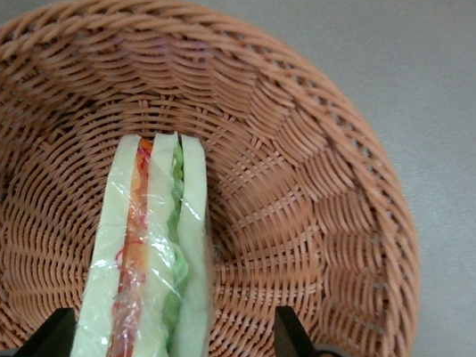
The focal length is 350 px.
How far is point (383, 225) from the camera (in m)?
0.156
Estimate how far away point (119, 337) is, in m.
0.122
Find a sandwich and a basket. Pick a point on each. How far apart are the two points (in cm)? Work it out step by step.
Sandwich: pixel (139, 352), depth ≈ 12.0 cm
Basket: pixel (34, 105), depth ≈ 19.9 cm
Offset in the image plane ≈ 13.3 cm
Depth offset = 19.9 − 12.0 = 7.9 cm
Distance = √(offset in the image plane² + depth offset²) = √(13.3² + 7.9²) = 15.5 cm
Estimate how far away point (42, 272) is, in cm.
23.2
